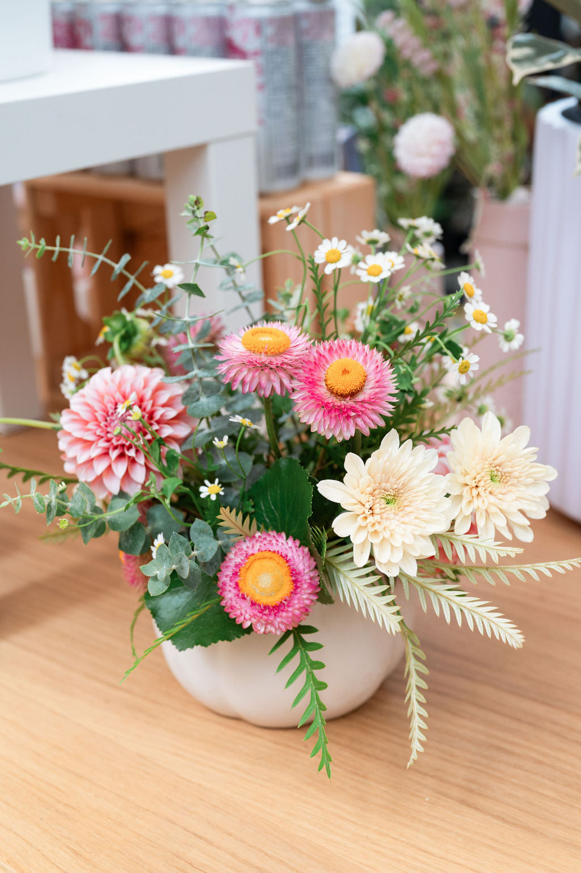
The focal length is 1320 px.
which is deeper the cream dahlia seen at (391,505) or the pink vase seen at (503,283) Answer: pink vase
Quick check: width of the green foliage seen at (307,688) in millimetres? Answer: 23
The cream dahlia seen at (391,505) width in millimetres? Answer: 83
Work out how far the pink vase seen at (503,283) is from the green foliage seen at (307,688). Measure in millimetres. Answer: 665
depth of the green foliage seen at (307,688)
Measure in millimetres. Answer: 764
